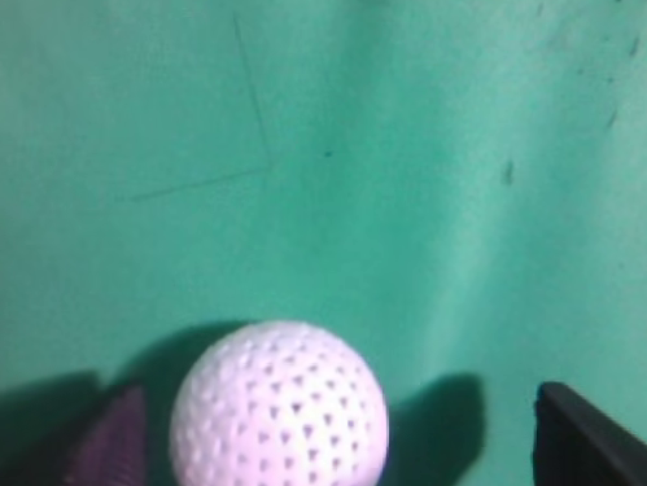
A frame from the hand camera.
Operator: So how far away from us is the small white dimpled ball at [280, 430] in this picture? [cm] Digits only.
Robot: 11.1
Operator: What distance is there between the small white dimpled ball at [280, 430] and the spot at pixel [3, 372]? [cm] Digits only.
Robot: 7.5
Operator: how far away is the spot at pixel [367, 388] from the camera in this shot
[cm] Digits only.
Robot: 12.2
